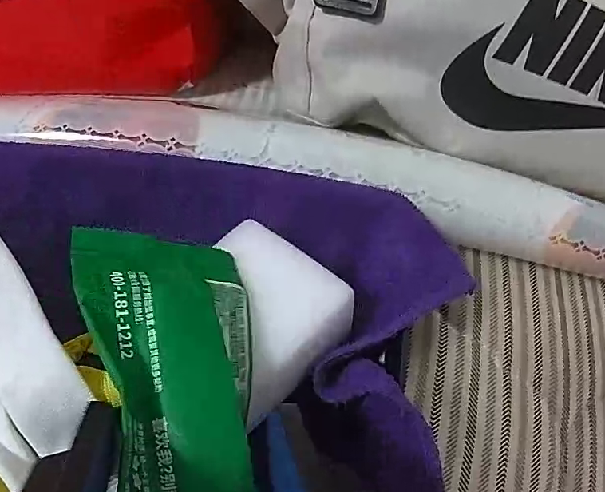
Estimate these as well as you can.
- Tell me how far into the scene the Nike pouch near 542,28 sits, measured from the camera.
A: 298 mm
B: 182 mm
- B
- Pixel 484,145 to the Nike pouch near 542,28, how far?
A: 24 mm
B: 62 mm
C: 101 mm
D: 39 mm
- B
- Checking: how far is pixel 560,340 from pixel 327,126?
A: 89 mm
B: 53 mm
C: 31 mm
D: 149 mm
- D
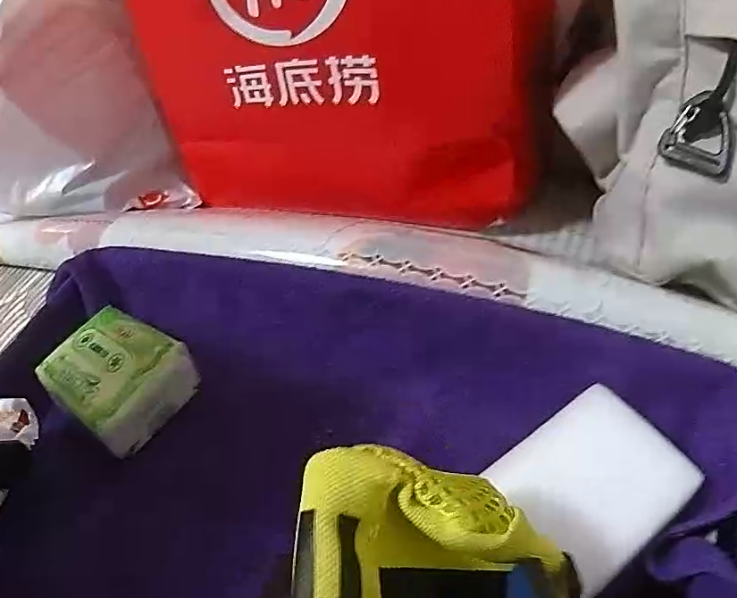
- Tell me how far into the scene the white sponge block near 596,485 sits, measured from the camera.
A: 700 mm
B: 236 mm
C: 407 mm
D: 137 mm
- D
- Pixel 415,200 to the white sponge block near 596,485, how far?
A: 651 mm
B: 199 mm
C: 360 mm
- B
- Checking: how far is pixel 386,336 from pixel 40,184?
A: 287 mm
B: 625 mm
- A
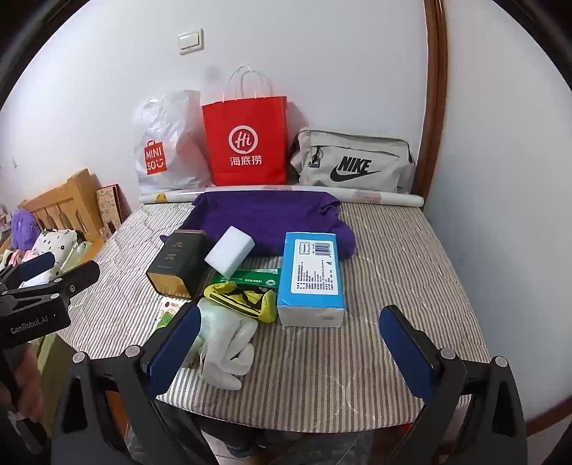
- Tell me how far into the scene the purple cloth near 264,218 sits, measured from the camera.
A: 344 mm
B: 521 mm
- B
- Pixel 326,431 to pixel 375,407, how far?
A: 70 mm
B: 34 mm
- A
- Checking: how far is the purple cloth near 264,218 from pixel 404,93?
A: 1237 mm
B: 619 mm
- B
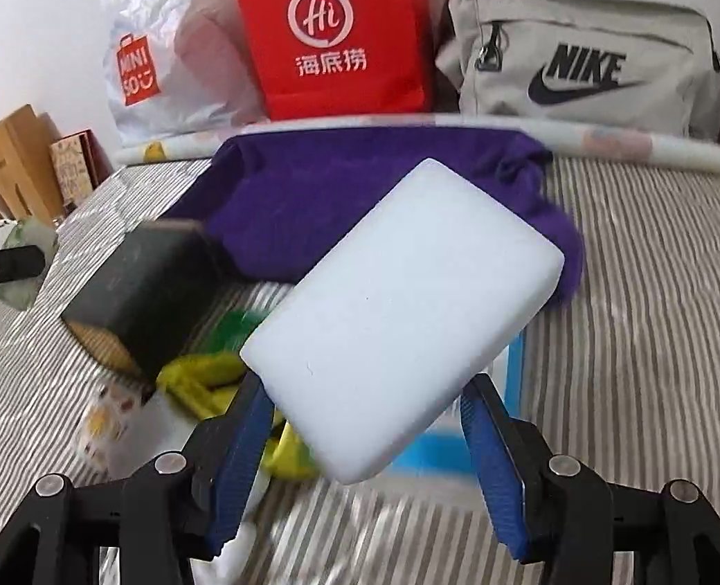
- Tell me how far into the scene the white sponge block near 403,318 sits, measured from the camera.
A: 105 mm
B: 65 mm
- A
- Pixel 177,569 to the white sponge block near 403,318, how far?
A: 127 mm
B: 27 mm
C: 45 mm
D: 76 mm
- D
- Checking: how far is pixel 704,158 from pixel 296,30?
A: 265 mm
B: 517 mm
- B
